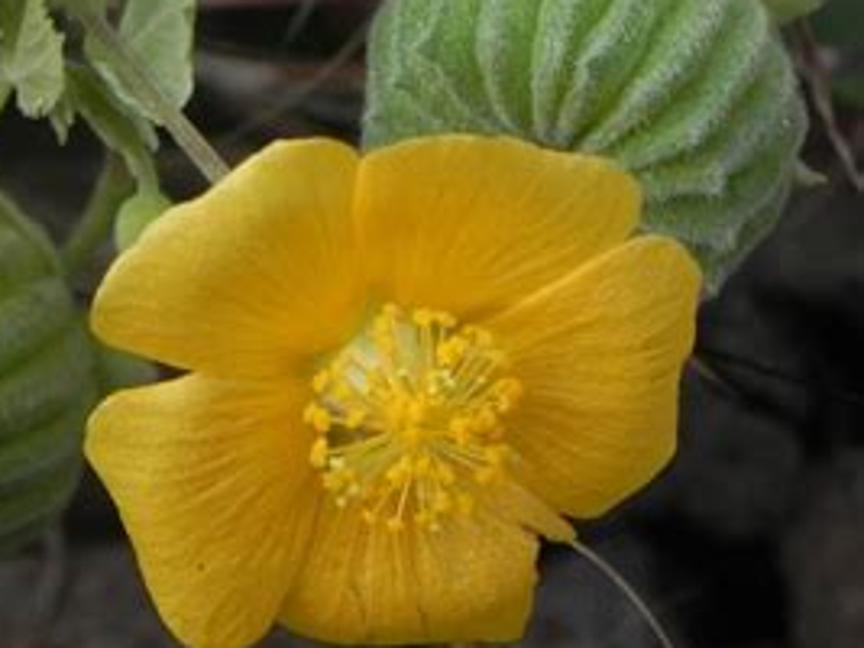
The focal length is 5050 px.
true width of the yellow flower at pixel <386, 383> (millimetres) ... 27
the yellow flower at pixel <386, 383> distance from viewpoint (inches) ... 9
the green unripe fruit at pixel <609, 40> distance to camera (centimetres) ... 22
